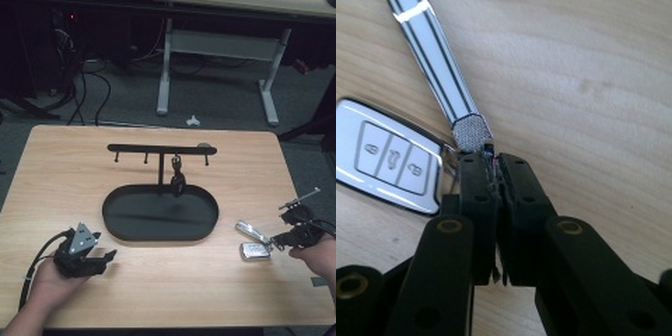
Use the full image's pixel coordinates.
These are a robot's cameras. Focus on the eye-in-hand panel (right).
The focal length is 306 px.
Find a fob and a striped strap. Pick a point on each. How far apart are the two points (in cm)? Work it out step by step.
Fob: pixel (380, 164), depth ≈ 14.5 cm
Striped strap: pixel (436, 56), depth ≈ 12.9 cm
Difference in the image plane ≈ 5.4 cm
Depth difference = 14.5 - 12.9 = 1.6 cm
Distance = sqrt(difference in the image plane^2 + depth difference^2) = sqrt(5.4^2 + 1.6^2) = 5.6 cm
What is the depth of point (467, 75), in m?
0.153
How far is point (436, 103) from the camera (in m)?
0.154
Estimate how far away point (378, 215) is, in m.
0.154
